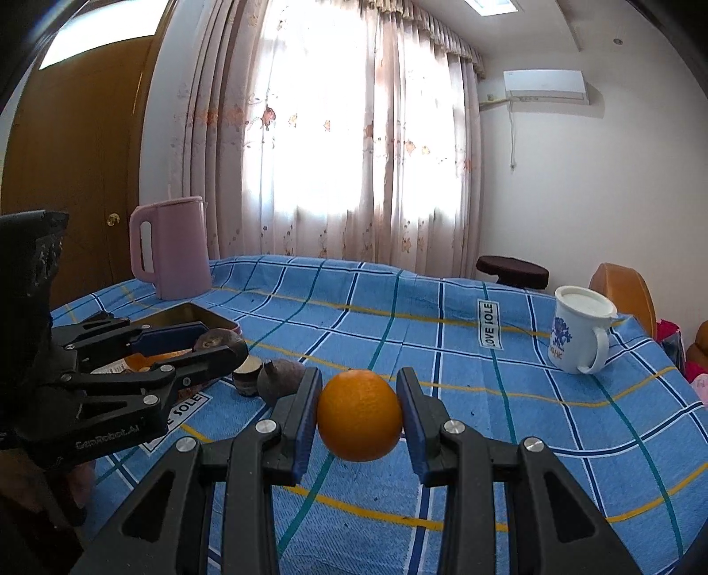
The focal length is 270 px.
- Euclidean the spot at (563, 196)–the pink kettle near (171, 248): 257.6 cm.
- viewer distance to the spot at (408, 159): 159.3 cm.
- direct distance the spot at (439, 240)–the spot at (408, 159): 71.9 cm.
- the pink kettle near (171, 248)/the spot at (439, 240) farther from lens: The spot at (439, 240).
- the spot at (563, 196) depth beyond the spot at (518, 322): 129.4 cm.
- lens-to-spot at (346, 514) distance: 13.8 cm.
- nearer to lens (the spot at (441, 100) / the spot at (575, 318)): The spot at (575, 318).
